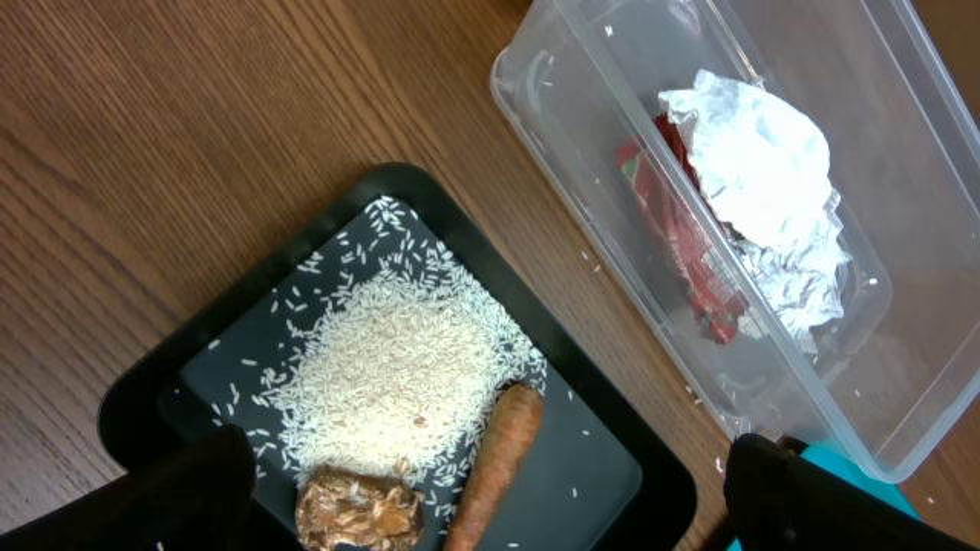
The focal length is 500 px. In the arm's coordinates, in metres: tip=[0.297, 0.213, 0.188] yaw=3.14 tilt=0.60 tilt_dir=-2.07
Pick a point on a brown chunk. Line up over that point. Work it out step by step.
Brown chunk: pixel (357, 513)
Spot straight below the gripper: (383, 356)
Offset right in the image ≈ -0.013 m
Offset up in the image ≈ -0.078 m
Image right, in the arm's axes = (cos(yaw), sin(yaw)) = (cos(3.14), sin(3.14)) = (-1.000, 0.002)
Image up, in the arm's axes = (-sin(yaw), cos(yaw)) = (-0.002, -1.000)
Move = offset right · image right + offset up · image up = -0.013 · (-1.000, 0.002) + (-0.078) · (-0.002, -1.000) = (0.013, 0.078) m
Target = tip + move = (0.297, 0.213) + (0.013, 0.078) = (0.310, 0.291) m
Distance to move = √(0.013² + 0.078²) = 0.079 m
Lined up before the move (within 0.02 m)? 0.079 ≥ 0.02, so no
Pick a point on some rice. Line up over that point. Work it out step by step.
Rice: pixel (397, 360)
Spot straight below the gripper: (383, 356)
Offset right in the image ≈ 0.008 m
Offset up in the image ≈ -0.002 m
Image right, in the arm's axes = (cos(yaw), sin(yaw)) = (cos(3.14), sin(3.14)) = (-1.000, 0.002)
Image up, in the arm's axes = (-sin(yaw), cos(yaw)) = (-0.002, -1.000)
Move = offset right · image right + offset up · image up = 0.008 · (-1.000, 0.002) + (-0.002) · (-0.002, -1.000) = (-0.008, 0.002) m
Target = tip + move = (0.297, 0.213) + (-0.008, 0.002) = (0.289, 0.215) m
Distance to move = √((-0.008)² + 0.002²) = 0.008 m
Lined up before the move (within 0.02 m)? 0.008 < 0.02, so yes
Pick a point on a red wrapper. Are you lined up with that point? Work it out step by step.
Red wrapper: pixel (691, 262)
Spot straight below the gripper: (383, 356)
Offset right in the image ≈ 0.165 m
Offset up in the image ≈ 0.055 m
Image right, in the arm's axes = (cos(yaw), sin(yaw)) = (cos(3.14), sin(3.14)) = (-1.000, 0.002)
Image up, in the arm's axes = (-sin(yaw), cos(yaw)) = (-0.002, -1.000)
Move = offset right · image right + offset up · image up = 0.165 · (-1.000, 0.002) + 0.055 · (-0.002, -1.000) = (-0.165, -0.055) m
Target = tip + move = (0.297, 0.213) + (-0.165, -0.055) = (0.132, 0.158) m
Distance to move = √((-0.165)² + (-0.055)²) = 0.174 m
Lined up (within 0.02 m)? 0.174 ≥ 0.02, so no
